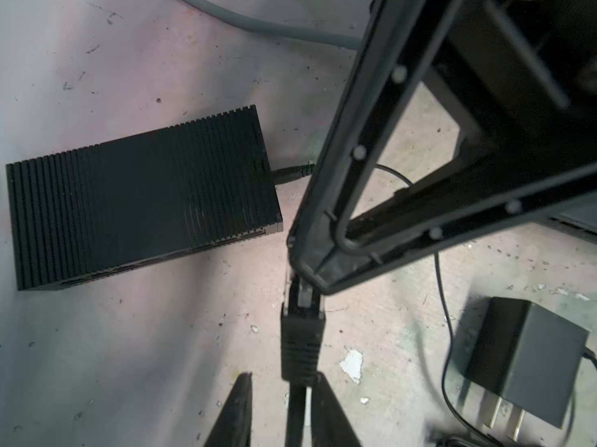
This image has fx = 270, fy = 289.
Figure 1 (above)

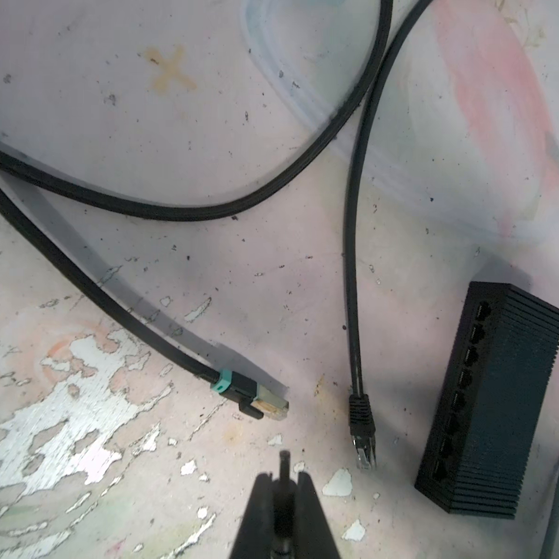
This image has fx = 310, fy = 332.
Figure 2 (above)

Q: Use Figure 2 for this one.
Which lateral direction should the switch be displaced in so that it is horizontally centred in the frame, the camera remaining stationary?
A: Left
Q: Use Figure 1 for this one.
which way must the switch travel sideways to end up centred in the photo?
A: Right
